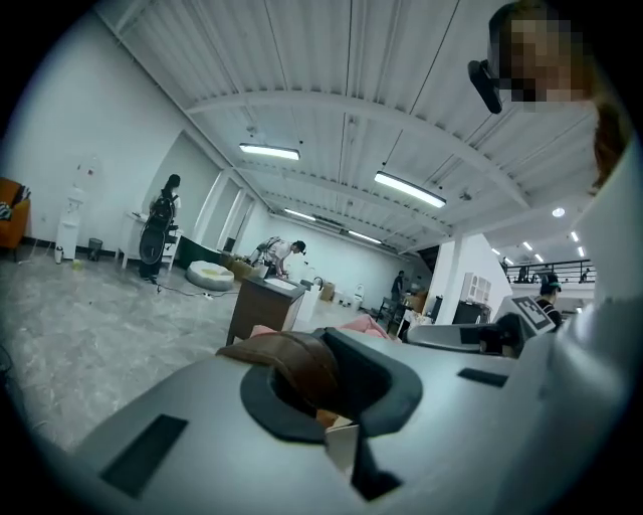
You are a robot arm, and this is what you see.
### What's the distance from my viewpoint to the point at x=364, y=157, in metres?
2.09 meters

### Kindly provide the distance between the point at x=271, y=310 and the point at x=200, y=313. Measure in metres.
1.17 meters

### Please report the distance between the lens and the point at x=411, y=161. Measure in metres.
1.78 meters

